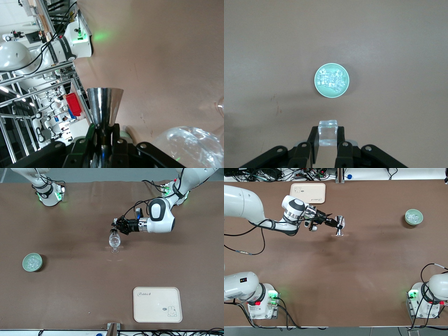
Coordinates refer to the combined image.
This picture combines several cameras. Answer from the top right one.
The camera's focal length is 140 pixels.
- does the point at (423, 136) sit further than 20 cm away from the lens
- yes
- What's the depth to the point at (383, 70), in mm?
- The camera is 573 mm from the point at (383, 70).
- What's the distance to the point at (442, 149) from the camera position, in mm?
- Its depth is about 616 mm.
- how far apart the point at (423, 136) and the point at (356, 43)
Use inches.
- I get 20.3 in.
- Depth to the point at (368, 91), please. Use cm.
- It's roughly 58.2 cm from the lens.
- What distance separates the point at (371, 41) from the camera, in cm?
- Close to 55.9 cm.
